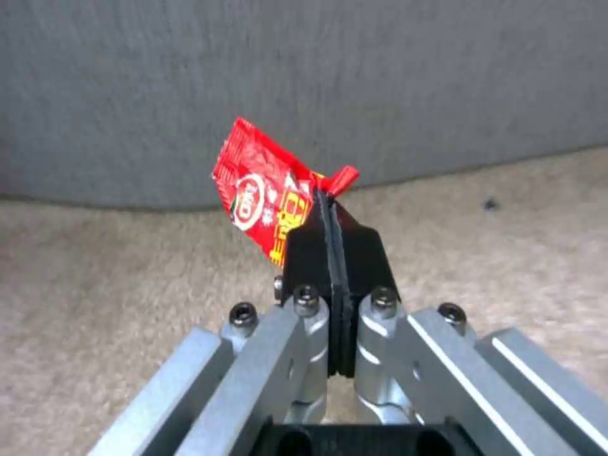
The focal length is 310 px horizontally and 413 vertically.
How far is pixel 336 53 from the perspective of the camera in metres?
0.208

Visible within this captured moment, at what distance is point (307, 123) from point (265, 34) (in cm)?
5.8

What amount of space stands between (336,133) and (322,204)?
12.0cm

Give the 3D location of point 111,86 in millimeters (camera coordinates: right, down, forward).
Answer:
(-131, -72, 208)

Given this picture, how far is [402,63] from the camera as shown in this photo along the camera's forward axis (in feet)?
0.713

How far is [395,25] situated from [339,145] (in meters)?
0.075

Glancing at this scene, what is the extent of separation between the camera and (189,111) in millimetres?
221

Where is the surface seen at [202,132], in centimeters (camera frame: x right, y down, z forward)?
(-7.6, -5.4, 23.1)

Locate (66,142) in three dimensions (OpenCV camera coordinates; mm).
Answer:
(-185, -49, 237)

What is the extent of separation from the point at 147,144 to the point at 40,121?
7.6 centimetres

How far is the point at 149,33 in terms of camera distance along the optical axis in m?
0.190

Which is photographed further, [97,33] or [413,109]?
[413,109]

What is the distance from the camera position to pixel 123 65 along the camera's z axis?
7.89 inches

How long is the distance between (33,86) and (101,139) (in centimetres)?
4.4

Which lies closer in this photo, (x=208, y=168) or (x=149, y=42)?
(x=149, y=42)

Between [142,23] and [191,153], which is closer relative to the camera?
[142,23]

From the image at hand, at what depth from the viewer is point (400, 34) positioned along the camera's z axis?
206 mm

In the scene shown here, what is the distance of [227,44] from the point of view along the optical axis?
19.7 centimetres

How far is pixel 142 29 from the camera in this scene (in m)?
0.189

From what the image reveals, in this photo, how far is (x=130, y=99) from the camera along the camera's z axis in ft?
0.701

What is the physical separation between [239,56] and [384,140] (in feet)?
0.406
